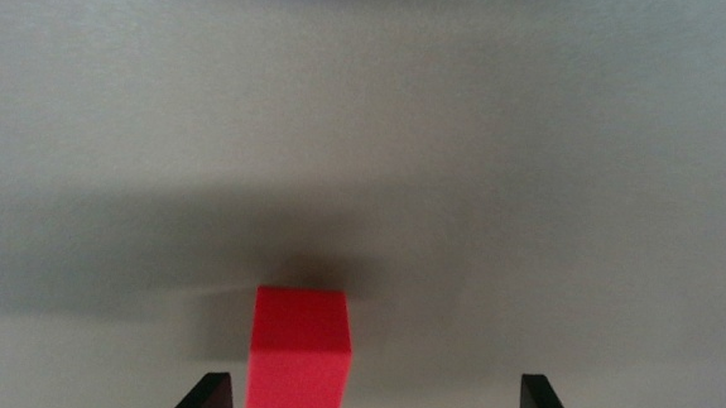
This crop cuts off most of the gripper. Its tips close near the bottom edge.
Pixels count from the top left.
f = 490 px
Input: How far do I shift left or right to line up with the red cube at pixel (299, 351)?
Output: 2.6 cm to the left
Input: wrist view, fingers at the red cube at pixel (299, 351), up or down?
Output: up
